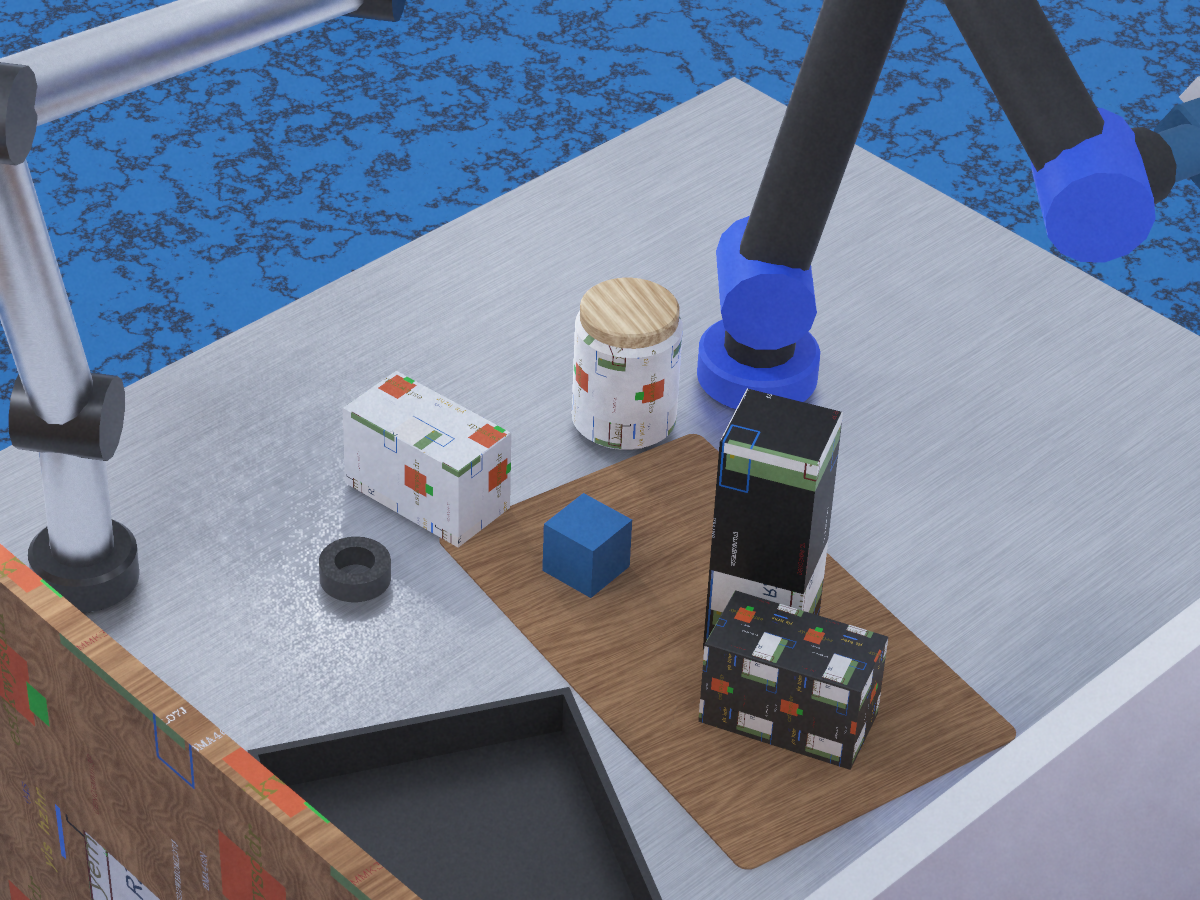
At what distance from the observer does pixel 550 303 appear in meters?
2.51

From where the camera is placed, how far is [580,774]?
205.7cm

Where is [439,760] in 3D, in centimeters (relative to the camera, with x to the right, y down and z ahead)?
(-11.8, 22.8, 206.3)

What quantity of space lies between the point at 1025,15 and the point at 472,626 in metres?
0.63

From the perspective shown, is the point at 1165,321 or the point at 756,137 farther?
the point at 756,137

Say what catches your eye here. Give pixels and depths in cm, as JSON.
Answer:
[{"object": "box", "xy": [773, 503], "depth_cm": 205.1}, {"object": "jar", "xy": [626, 363], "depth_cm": 228.3}]

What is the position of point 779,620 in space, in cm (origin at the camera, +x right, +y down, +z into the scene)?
(13.3, 12.6, 207.4)

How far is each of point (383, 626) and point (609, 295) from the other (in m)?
0.34

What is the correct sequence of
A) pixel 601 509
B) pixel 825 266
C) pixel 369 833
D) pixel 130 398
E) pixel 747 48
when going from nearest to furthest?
pixel 369 833
pixel 601 509
pixel 130 398
pixel 825 266
pixel 747 48

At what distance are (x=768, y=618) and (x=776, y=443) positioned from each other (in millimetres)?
137

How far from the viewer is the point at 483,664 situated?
2.15 meters

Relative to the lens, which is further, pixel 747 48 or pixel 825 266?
pixel 747 48

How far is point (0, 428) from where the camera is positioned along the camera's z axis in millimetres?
3752

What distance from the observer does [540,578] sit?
2222 millimetres

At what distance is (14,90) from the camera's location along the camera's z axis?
1774 millimetres

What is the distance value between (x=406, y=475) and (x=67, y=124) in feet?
7.38

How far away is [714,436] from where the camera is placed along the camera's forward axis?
7.777 ft

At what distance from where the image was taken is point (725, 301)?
2.33m
